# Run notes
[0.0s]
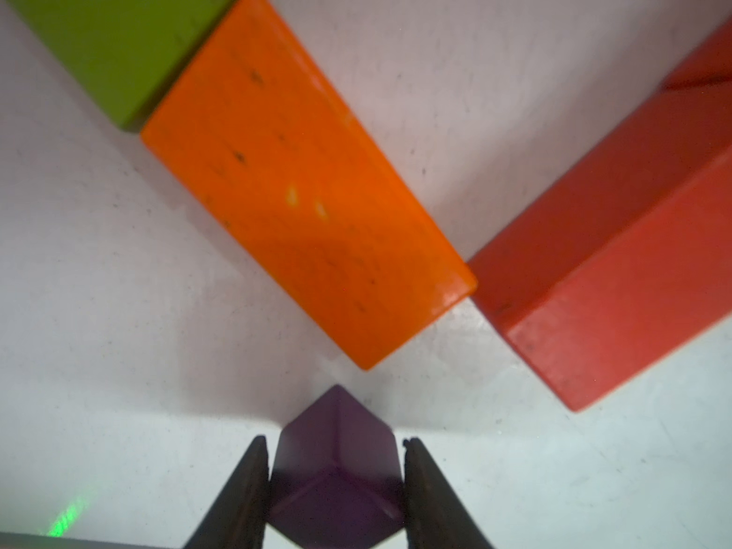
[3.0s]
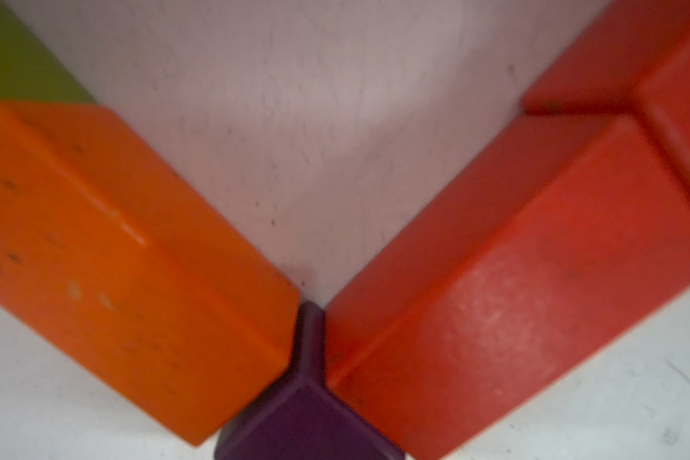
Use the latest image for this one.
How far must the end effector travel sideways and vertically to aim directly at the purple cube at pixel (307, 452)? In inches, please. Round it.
Left 0 inches, up 1 inch

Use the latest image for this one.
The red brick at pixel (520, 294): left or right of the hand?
Right

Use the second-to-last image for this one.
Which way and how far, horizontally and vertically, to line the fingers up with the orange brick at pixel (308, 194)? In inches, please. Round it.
Left 0 inches, up 3 inches

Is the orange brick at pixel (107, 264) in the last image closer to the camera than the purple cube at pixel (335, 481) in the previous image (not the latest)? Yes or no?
Yes

